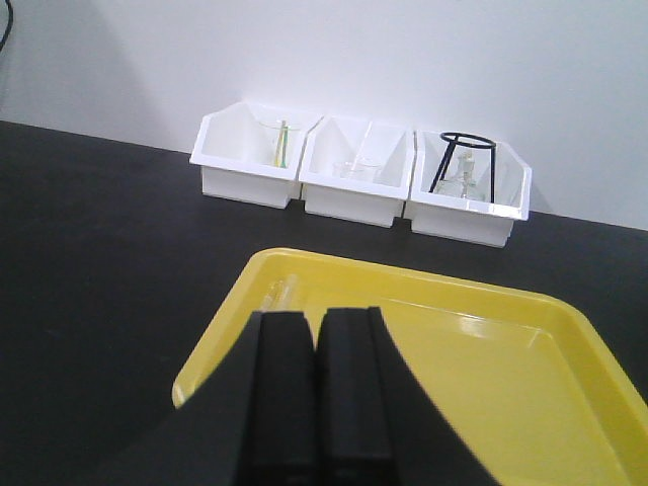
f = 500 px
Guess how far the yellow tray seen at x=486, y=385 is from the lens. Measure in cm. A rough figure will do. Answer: 41 centimetres
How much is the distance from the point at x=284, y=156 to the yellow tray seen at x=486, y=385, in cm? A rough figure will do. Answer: 48 centimetres
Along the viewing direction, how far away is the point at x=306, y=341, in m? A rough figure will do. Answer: 0.10 metres
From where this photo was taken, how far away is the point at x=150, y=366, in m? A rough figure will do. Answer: 0.38 metres
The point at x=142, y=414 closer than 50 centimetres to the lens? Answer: Yes
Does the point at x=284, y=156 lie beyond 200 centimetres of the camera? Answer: No
